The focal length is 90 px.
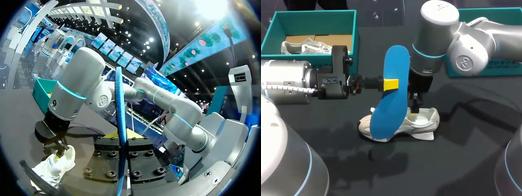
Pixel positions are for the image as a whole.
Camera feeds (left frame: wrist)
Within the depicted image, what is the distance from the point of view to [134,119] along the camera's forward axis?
2.199m

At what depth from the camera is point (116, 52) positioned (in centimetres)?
639.2

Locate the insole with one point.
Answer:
(119, 122)

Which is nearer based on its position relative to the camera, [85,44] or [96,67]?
[96,67]

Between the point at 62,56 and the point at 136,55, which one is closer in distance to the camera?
the point at 62,56

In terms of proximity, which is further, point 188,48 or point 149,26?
point 149,26

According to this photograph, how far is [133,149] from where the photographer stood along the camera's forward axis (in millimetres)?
72

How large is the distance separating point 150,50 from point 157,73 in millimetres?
3780

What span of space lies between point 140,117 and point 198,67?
4412 mm

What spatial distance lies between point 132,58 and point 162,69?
2.530 metres

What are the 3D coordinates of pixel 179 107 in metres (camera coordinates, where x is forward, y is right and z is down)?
(0.308, 0.215, 0.043)

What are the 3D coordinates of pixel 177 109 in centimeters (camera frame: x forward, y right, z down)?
(31.5, 20.7, 4.8)

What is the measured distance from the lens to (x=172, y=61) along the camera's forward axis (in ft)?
14.396

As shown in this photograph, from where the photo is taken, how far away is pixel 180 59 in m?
3.782

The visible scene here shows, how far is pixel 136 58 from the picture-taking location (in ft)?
21.226

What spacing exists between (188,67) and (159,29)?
9.580ft

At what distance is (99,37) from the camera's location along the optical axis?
5.782m

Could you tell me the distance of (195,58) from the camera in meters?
2.927
